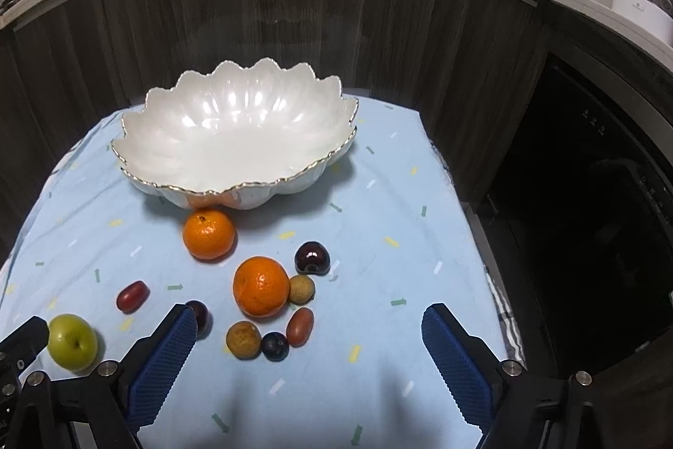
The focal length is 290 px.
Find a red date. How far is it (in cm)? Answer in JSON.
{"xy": [131, 298], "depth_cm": 21.5}
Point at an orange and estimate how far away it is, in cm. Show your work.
Location: (261, 281)
Edge pixels: (244, 261), (277, 311)
Apparent size = √((277 − 244)² + (311 − 261)²) = 60 px
Real size ≈ 4.5 cm
Depth = focal length × real size / apparent size = 290 × 4.5 / 60 = 21.8 cm
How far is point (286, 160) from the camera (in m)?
0.344
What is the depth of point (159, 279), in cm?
24.2
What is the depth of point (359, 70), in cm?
56.1
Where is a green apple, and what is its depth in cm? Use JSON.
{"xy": [73, 343], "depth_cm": 15.8}
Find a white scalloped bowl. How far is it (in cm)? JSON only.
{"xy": [234, 136], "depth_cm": 37.7}
